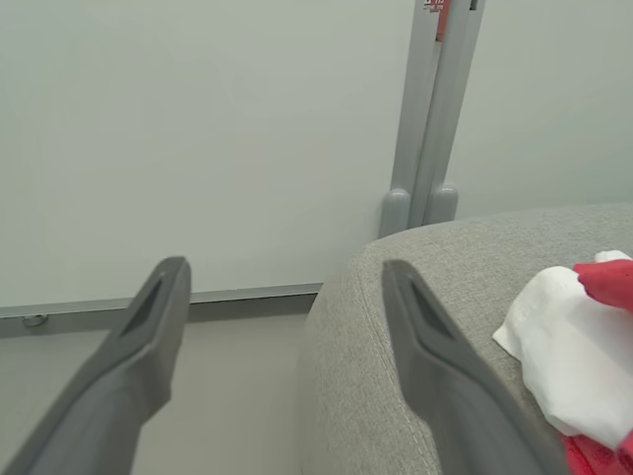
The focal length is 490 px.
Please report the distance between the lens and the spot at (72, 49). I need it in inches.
19.6in.
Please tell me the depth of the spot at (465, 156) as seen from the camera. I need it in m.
0.669m.
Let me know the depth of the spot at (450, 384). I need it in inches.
3.1in.
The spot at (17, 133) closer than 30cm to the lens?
No.
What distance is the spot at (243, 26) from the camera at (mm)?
523mm.
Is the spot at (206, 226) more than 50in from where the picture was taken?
No.
